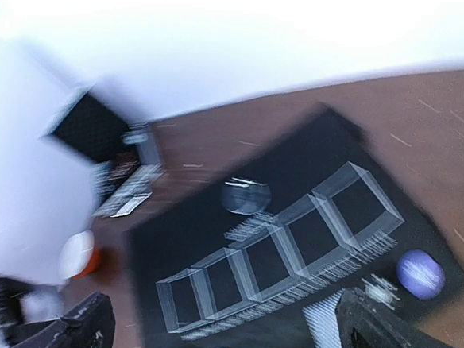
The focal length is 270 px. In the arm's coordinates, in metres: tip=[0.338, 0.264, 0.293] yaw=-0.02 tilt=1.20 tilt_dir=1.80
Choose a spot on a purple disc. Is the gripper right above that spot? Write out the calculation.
Purple disc: at (419, 274)
Spot straight below the gripper: (346, 330)
Error right in the image: about 0.104 m
Error up in the image: about 0.039 m
Image right, in the arm's axes = (cos(yaw), sin(yaw)) = (cos(-0.02), sin(-0.02)) = (1.000, -0.020)
Image up, in the arm's axes = (-sin(yaw), cos(yaw)) = (0.020, 1.000)
Move = error right * image right + error up * image up = 0.104 * (1.000, -0.020) + 0.039 * (0.020, 1.000) = (0.105, 0.037) m
Goal = tip + move = (0.338, 0.264) + (0.105, 0.037) = (0.443, 0.301) m
Length of the move = sqrt(0.105^2 + 0.037^2) = 0.111 m
Lined up (within 0.02 m)? 0.111 >= 0.02, so no
